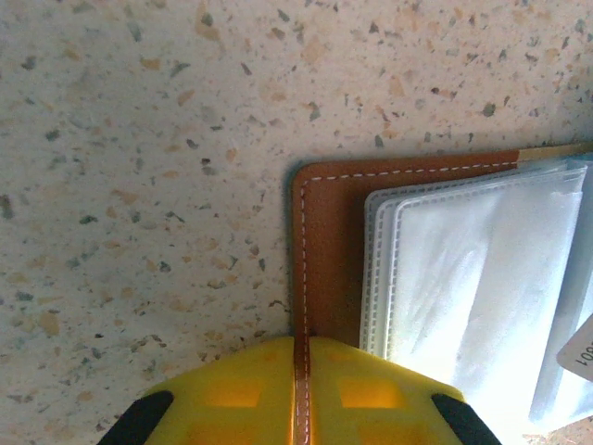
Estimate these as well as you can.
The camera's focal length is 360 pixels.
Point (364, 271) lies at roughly 83 mm from the camera.
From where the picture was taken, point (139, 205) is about 69 mm away.
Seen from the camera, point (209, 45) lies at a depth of 64 mm.
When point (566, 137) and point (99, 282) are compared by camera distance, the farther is point (566, 137).
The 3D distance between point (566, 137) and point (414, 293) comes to 64 mm.
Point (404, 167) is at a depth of 83 mm.
